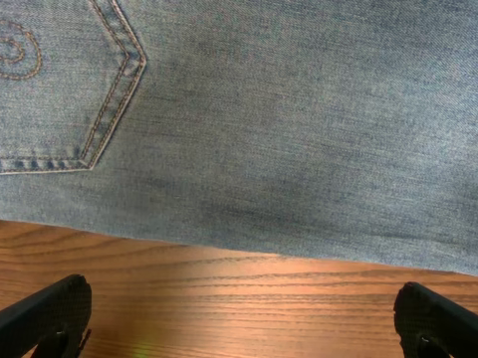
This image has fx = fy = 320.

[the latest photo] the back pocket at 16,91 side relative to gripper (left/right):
left
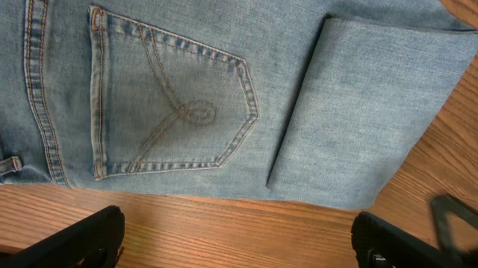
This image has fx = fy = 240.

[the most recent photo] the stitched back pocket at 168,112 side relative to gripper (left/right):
left
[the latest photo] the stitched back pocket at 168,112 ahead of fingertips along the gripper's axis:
132 mm
